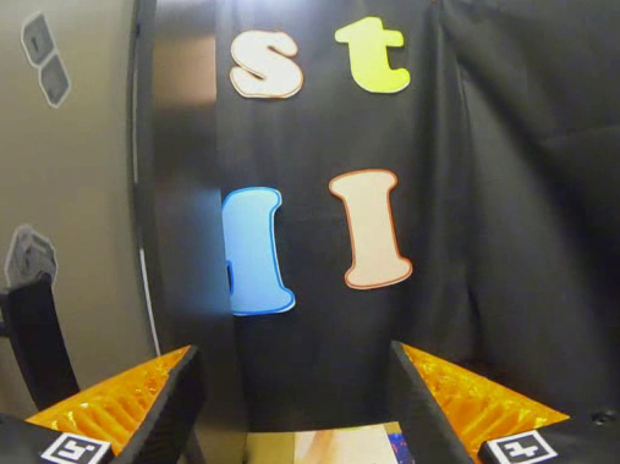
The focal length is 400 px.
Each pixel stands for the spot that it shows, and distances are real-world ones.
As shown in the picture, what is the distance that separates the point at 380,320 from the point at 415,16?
1.033 m

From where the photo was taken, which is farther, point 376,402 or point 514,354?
point 376,402

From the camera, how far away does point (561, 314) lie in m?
0.669

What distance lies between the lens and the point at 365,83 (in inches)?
38.31

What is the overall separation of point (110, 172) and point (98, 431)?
24.2cm

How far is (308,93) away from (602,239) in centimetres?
77.7

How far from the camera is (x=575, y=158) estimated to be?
619mm

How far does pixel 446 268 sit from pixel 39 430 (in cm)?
103.1

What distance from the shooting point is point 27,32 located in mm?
147

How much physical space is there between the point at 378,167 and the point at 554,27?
0.583 metres

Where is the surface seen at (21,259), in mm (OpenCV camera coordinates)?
(-149, 22, 162)

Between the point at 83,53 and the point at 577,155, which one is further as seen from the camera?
the point at 577,155

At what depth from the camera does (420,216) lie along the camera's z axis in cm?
98.4

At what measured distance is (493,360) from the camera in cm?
86.3

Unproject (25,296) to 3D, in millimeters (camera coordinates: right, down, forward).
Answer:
(-105, 31, 115)

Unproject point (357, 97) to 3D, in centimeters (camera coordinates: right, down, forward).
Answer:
(12.9, -40.1, 96.2)

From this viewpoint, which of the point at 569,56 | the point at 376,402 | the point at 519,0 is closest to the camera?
the point at 569,56

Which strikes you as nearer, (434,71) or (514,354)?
(514,354)

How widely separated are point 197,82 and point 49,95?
1.031 feet

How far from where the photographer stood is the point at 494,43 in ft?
2.640

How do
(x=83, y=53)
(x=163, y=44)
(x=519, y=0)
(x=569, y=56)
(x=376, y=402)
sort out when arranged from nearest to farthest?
(x=83, y=53) → (x=163, y=44) → (x=569, y=56) → (x=519, y=0) → (x=376, y=402)

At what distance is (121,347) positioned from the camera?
0.876 feet

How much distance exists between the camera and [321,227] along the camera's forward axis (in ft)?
2.976
